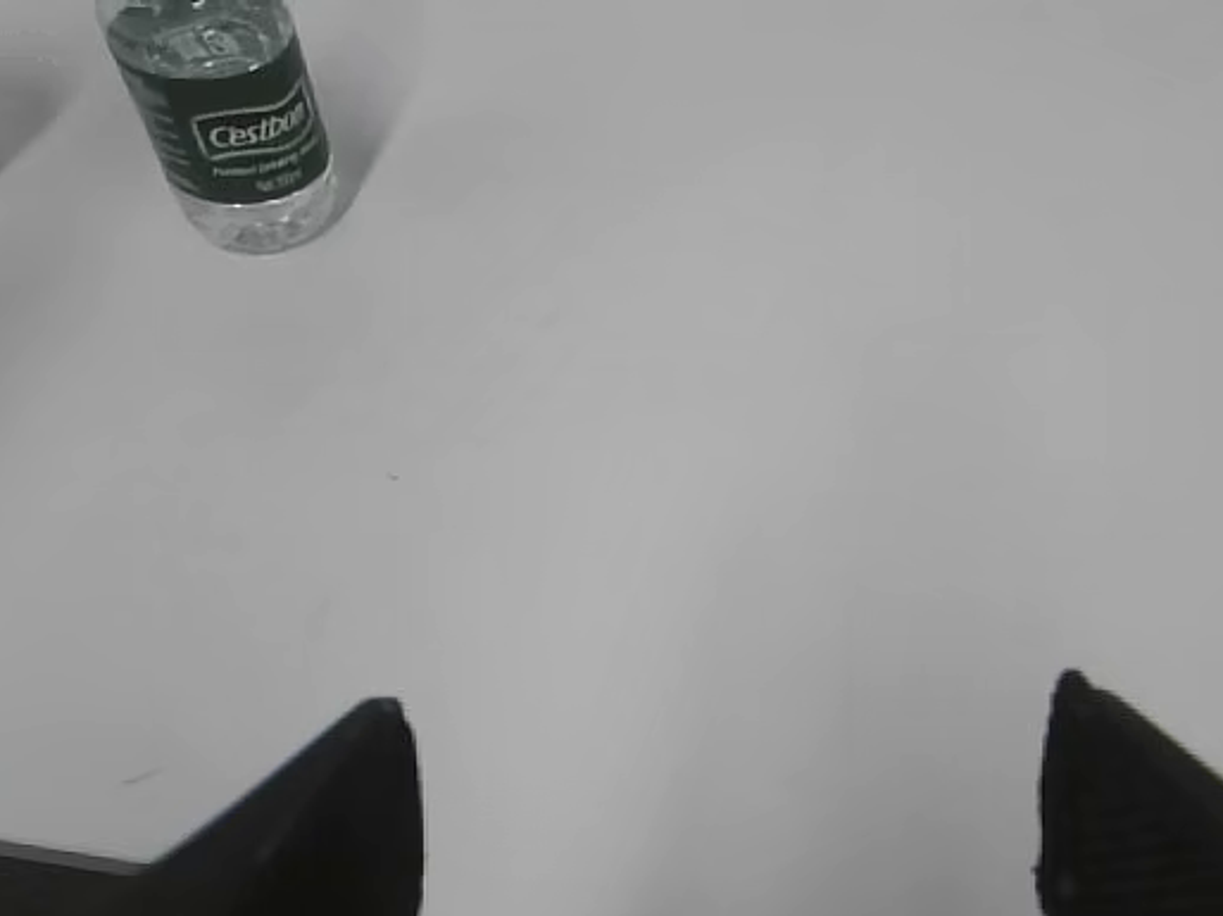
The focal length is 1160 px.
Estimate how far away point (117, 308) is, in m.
0.439
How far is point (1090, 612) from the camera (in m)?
0.386
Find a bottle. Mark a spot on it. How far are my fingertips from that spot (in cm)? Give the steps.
Where the fingertips would meet: at (734, 772), depth ≈ 12.1 cm
Bottle: at (222, 115), depth ≈ 40.7 cm
Ahead = object depth − fingertip depth = 40.7 − 12.1 = 28.6 cm
Right of the fingertips ≈ -18.0 cm
Down from the fingertips ≈ -16.8 cm
Distance = √(ahead² + right² + down²) = √(28.6² + (-18.0)² + (-16.8)²) = 37.7 cm
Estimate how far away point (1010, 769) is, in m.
0.353
